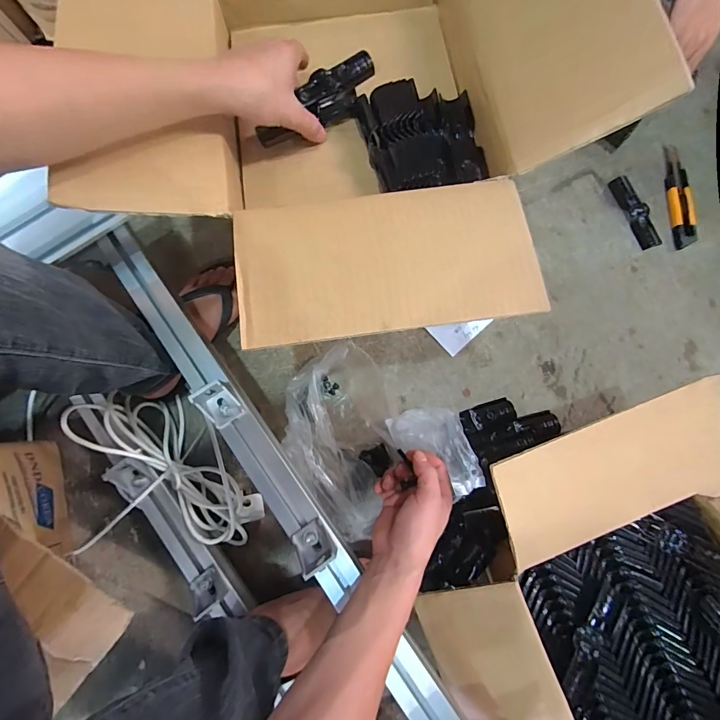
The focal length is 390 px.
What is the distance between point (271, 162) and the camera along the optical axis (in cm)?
44.7

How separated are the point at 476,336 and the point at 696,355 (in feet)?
1.10

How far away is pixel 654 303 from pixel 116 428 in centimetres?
83.1

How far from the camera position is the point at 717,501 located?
18.38 inches

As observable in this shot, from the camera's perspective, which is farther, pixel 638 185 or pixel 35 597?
pixel 638 185

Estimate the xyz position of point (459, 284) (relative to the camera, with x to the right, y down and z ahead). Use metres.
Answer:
(0.087, -0.066, 0.339)

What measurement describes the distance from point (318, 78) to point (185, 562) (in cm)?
62.1

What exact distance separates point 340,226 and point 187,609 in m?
0.53

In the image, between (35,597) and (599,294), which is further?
(599,294)

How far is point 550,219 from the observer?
67.0cm

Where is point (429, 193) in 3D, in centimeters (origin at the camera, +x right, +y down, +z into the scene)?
(6.6, -15.6, 36.5)

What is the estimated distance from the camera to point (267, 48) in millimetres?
370

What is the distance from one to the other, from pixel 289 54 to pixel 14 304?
1.104 feet

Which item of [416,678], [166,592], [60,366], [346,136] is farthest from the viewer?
[166,592]

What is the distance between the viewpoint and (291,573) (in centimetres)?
54.2

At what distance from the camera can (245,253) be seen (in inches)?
13.48

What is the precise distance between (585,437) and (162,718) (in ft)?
1.35

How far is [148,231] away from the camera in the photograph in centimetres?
66.5

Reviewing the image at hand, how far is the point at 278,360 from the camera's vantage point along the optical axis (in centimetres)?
61.4

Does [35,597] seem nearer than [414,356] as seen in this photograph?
Yes

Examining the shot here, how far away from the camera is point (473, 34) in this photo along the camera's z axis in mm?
529

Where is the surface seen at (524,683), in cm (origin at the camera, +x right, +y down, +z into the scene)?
(17.1, 33.7, 40.7)

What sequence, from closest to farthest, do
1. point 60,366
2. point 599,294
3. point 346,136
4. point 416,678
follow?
point 60,366 < point 416,678 < point 346,136 < point 599,294
